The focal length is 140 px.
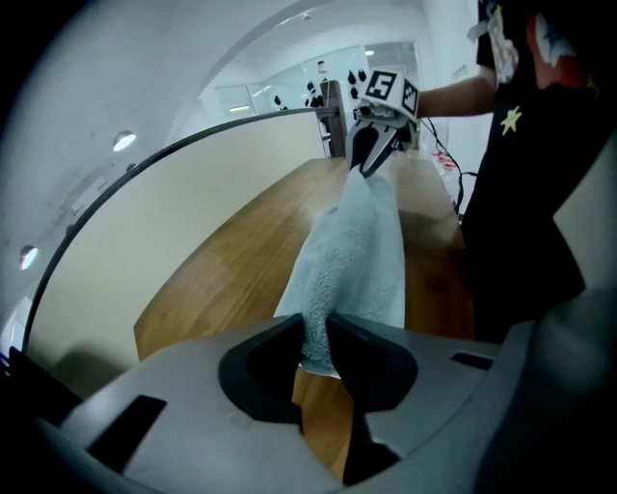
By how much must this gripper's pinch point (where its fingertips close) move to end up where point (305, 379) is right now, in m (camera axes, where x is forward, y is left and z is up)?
(0.017, 0.015, -0.095)

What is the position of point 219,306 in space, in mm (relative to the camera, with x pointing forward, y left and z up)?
(217, 160, -106)

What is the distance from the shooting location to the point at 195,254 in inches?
13.64

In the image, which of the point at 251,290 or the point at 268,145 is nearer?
the point at 251,290

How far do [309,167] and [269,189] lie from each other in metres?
0.232

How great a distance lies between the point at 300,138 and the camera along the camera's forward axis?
2.089 feet

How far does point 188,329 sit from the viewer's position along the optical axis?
0.192 metres

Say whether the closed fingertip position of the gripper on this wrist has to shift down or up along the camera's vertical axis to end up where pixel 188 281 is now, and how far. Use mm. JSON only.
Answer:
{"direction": "down", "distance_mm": 32}

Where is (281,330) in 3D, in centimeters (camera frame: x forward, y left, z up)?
(7.6, 1.7, -4.9)

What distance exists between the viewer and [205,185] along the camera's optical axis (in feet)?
1.158

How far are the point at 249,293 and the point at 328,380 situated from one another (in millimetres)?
171

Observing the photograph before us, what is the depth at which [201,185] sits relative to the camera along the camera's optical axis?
1.126 ft

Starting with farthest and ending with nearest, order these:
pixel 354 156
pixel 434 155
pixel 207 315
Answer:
pixel 434 155
pixel 354 156
pixel 207 315

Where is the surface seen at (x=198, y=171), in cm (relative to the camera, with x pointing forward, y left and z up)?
(32.3, 32.0, 20.9)

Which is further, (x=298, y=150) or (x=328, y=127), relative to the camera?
(x=328, y=127)

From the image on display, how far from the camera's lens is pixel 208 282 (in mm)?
262

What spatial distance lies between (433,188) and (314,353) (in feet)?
1.515

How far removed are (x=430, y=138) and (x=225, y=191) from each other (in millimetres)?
2550

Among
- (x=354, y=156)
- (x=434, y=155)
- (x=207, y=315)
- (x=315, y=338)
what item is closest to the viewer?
(x=315, y=338)

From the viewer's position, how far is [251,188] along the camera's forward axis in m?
0.489

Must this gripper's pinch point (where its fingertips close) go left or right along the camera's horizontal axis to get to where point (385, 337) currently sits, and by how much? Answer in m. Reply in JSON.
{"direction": "right", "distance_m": 0.028}

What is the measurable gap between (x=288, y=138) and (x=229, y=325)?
0.727 meters

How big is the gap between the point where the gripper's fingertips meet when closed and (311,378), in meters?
0.095

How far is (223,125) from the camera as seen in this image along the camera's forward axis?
0.345m

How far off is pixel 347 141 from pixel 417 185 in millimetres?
242

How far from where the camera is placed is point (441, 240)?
206 millimetres

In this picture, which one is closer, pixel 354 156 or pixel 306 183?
pixel 354 156
